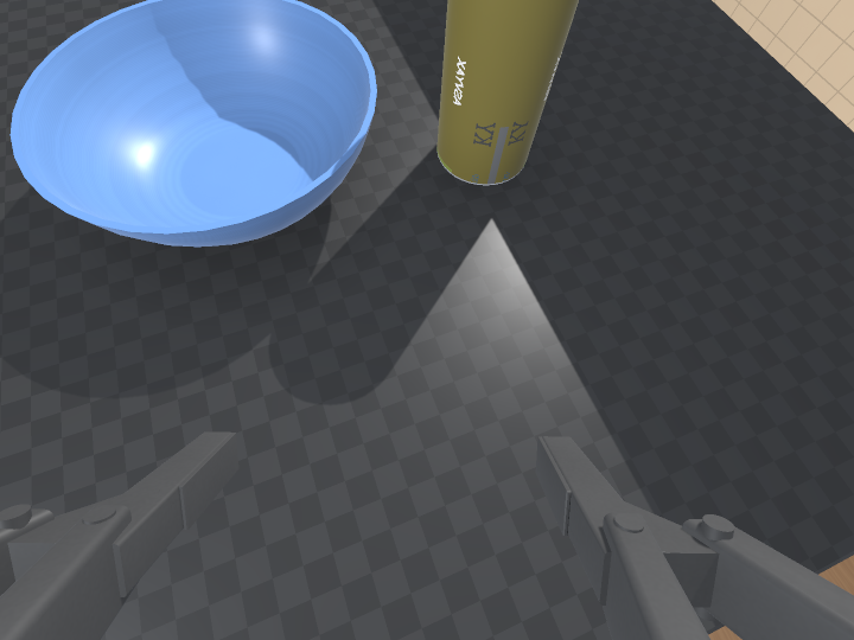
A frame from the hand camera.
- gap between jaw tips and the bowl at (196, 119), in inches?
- roughly 9.4 in
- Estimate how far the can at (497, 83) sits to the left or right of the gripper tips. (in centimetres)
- 4.0 cm to the right or so.
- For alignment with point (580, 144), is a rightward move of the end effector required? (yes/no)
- Yes.
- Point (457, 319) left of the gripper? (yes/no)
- No.
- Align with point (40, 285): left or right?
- Left, I think.
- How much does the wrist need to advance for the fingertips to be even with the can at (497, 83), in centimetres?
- 9.8 cm more.
